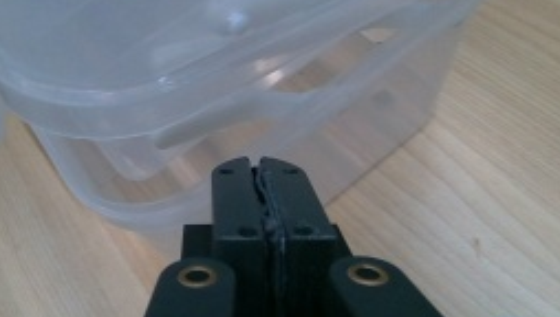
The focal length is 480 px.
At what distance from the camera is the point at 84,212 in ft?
0.852

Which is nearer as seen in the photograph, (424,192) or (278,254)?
(278,254)

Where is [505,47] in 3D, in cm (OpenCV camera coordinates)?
(12.7, -6.3, 29.2)

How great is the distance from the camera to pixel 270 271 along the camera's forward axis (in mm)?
83

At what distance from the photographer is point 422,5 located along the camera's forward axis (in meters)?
0.171

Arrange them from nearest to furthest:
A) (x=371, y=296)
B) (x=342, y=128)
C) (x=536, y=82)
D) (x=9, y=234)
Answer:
(x=371, y=296)
(x=342, y=128)
(x=9, y=234)
(x=536, y=82)

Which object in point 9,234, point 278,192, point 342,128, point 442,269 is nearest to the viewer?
point 278,192

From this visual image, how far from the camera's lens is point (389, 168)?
0.260m

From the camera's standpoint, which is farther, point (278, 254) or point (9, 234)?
point (9, 234)

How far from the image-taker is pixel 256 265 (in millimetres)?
79

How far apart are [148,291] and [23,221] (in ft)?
0.302

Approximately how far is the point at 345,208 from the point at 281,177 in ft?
0.505

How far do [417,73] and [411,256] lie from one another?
0.280 ft

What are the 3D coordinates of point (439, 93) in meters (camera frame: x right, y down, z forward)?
(0.079, -0.033, 0.254)

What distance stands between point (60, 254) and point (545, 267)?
9.38 inches

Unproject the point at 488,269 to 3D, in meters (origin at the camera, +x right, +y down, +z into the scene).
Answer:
(0.093, 0.051, 0.231)

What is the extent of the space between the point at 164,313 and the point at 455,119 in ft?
0.785

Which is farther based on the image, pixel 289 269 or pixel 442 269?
pixel 442 269

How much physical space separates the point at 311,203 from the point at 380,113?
0.140m

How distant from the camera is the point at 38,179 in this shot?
274 millimetres

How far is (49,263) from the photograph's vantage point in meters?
0.246

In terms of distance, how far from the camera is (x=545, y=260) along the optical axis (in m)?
0.231

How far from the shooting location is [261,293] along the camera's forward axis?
0.080 metres
